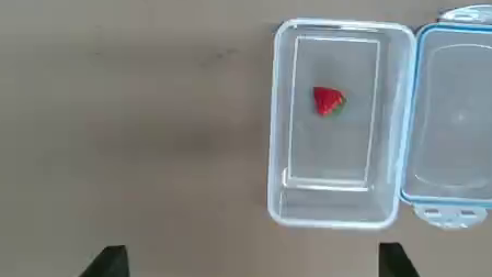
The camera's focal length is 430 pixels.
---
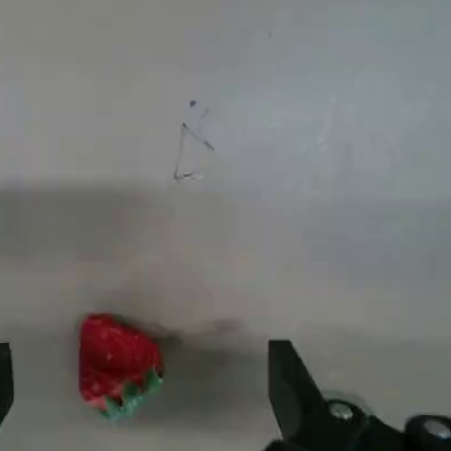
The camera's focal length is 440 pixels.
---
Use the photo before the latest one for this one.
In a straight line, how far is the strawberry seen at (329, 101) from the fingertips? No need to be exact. ~12 inches
